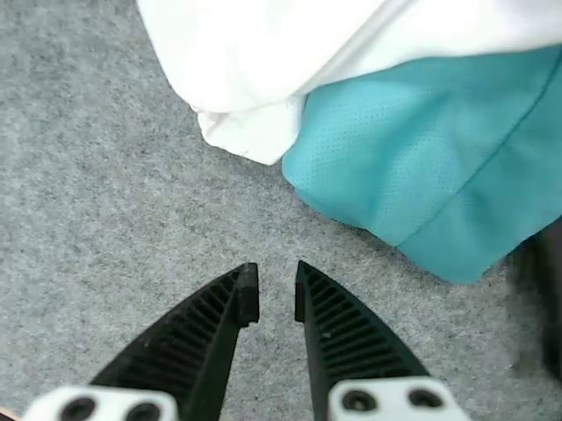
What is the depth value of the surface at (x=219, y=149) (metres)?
0.162
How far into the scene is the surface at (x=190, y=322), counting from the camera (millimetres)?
97
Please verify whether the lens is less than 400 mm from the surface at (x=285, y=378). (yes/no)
Yes
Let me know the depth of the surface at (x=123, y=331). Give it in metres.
0.191
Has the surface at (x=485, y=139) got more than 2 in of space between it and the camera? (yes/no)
Yes
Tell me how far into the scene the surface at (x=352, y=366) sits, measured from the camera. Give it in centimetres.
8.4
